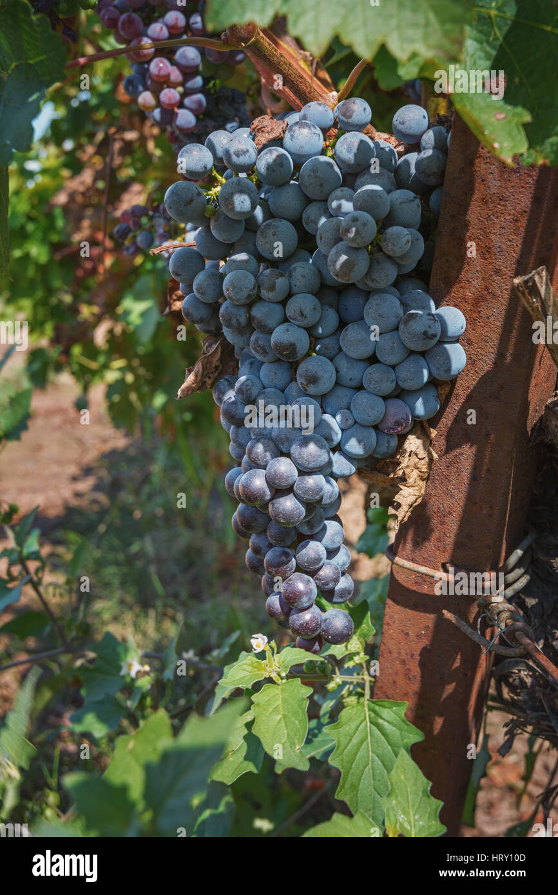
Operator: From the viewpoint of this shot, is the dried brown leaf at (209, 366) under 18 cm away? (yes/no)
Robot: no
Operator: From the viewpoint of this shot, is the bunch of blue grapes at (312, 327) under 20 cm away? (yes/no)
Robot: no
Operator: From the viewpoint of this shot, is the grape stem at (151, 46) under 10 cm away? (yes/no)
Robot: no
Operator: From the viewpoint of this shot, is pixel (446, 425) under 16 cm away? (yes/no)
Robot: no
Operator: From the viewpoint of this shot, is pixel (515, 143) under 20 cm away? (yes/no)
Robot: no
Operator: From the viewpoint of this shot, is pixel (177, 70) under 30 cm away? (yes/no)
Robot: no
